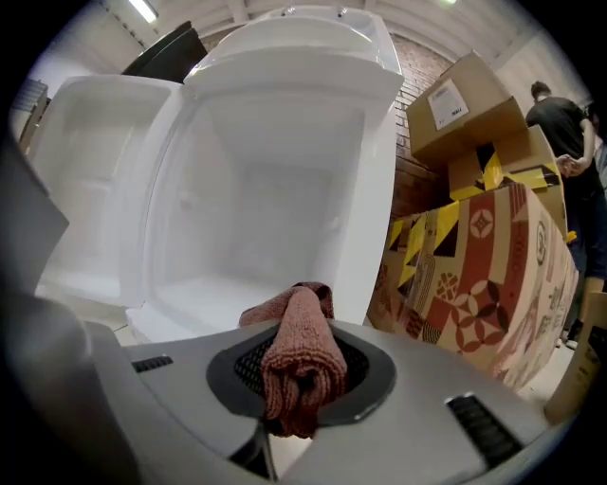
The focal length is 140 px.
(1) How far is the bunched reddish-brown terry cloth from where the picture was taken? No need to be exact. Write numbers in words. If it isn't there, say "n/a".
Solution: fifty millimetres
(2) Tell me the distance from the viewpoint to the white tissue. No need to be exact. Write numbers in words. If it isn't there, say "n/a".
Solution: n/a
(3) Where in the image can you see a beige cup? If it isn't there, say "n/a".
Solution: n/a
